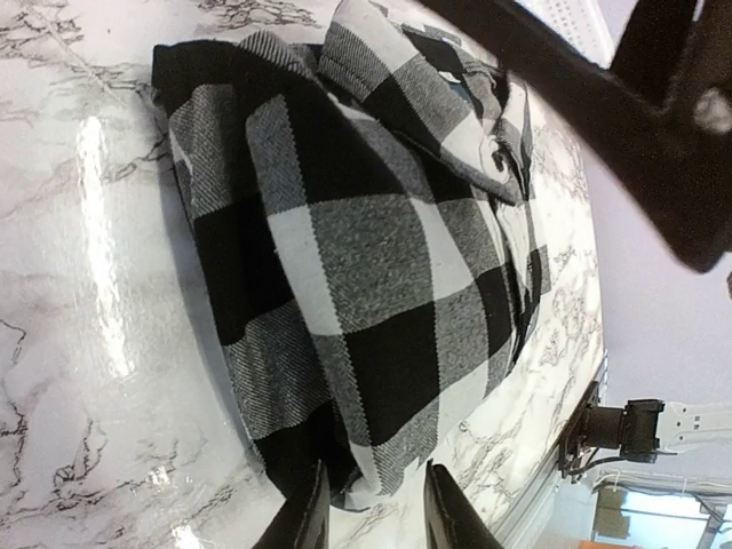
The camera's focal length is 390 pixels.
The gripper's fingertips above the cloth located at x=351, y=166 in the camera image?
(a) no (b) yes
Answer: (a) no
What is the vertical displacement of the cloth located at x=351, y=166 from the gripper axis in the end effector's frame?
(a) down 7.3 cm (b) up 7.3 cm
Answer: (b) up 7.3 cm
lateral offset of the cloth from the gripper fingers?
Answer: Left 0.7 cm
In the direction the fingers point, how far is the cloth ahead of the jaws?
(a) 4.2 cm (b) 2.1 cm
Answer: (a) 4.2 cm
